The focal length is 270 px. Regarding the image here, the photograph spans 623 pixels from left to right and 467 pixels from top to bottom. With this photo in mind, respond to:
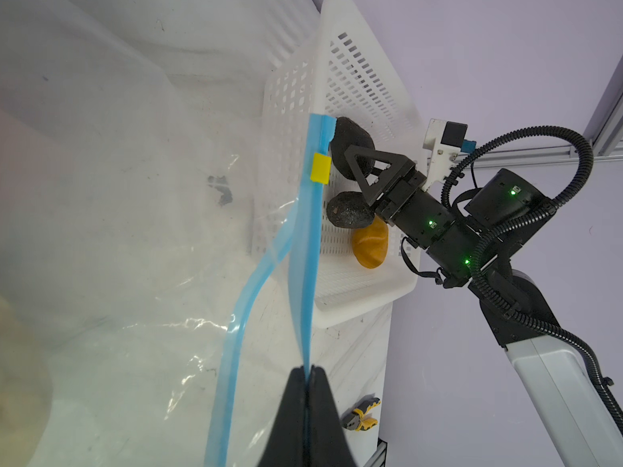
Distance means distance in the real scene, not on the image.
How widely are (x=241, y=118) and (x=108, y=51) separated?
0.115 m

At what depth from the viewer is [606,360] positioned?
1.785 ft

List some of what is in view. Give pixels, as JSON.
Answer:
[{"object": "blue zipper", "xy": [311, 244]}]

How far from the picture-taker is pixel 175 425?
0.772 ft

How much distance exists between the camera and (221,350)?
0.887ft

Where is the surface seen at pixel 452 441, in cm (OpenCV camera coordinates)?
(33.8, 46.5, 65.3)

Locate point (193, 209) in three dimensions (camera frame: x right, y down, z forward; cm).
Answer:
(-10.4, -2.0, 23.6)

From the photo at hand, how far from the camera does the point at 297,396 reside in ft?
0.259

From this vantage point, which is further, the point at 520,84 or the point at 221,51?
the point at 520,84

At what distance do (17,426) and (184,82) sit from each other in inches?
9.52

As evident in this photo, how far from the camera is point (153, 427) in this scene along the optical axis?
0.722ft

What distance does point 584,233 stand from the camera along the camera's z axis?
58.7 cm

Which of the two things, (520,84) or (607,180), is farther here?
(607,180)

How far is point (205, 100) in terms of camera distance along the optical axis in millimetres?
240

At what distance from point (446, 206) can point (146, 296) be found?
33.8cm

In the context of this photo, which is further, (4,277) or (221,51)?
(221,51)

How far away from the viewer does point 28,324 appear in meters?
0.157

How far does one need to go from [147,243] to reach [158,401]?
123 mm
